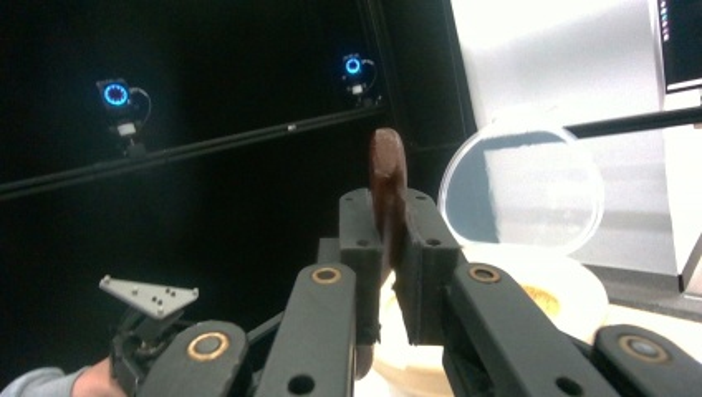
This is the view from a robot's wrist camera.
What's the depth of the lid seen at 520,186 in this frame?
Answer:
Roughly 34.2 cm
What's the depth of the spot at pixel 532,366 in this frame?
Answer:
Roughly 4.9 cm
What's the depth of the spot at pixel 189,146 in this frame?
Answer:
Roughly 116.2 cm
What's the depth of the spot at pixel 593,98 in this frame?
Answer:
Roughly 149.3 cm
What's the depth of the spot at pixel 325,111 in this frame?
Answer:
Roughly 147.4 cm
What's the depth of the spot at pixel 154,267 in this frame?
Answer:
Roughly 112.5 cm
